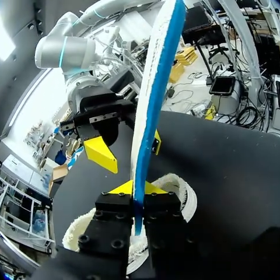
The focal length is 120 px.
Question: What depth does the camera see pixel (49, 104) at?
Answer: Around 3.383 metres.

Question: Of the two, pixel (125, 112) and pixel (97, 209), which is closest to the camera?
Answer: Pixel (97, 209) is in front.

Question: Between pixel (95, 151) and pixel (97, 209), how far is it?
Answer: It comes to 0.067 metres.

